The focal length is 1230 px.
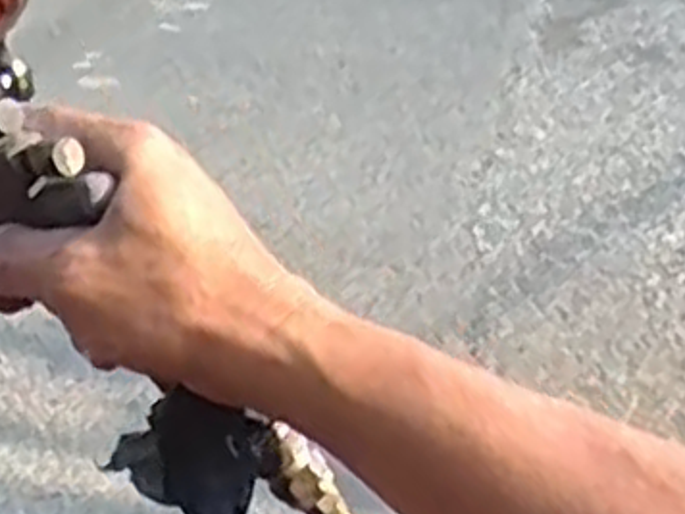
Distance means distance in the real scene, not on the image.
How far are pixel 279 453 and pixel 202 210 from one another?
100 millimetres

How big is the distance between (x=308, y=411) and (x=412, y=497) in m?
0.043

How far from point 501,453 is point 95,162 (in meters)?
0.165

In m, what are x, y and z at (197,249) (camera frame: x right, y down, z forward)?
(-0.047, -0.003, 0.397)

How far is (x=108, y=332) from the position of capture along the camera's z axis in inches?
15.59

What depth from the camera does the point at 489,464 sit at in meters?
0.379

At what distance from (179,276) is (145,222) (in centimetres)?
2.1

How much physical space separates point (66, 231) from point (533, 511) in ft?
0.571

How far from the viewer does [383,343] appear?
388 millimetres

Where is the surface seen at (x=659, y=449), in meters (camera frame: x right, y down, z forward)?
(0.098, 0.059, 0.382)

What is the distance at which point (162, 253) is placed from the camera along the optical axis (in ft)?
1.287

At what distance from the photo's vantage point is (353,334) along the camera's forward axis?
39.0cm

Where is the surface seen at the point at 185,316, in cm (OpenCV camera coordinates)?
(-5.0, 1.9, 39.2)

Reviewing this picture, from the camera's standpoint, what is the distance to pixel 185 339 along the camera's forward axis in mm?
394

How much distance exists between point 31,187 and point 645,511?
223 millimetres

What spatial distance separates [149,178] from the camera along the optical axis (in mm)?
401

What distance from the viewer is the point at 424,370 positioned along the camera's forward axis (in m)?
0.386

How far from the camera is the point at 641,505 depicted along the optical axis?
14.49 inches
